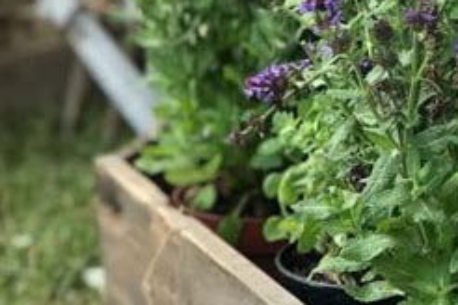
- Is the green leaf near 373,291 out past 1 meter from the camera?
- yep
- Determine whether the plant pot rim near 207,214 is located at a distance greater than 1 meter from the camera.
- yep
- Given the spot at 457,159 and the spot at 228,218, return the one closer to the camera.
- the spot at 457,159
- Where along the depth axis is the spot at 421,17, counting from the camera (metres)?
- 1.45 meters
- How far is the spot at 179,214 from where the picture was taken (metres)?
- 1.87 meters
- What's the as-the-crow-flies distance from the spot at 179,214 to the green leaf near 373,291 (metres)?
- 0.36 meters
